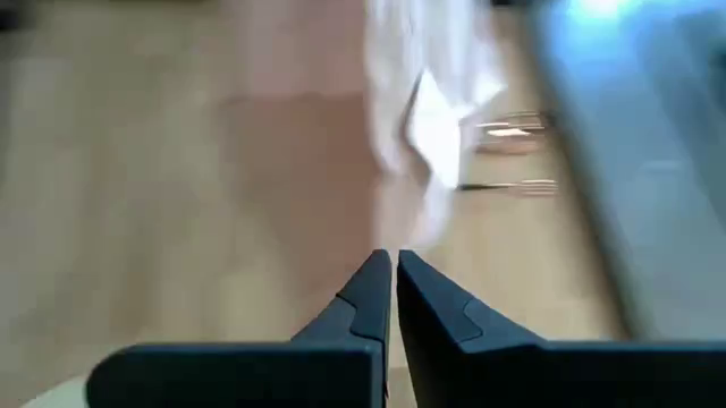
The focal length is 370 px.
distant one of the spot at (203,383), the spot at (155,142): the spot at (155,142)
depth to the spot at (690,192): 53.4 cm
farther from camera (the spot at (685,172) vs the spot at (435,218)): the spot at (685,172)
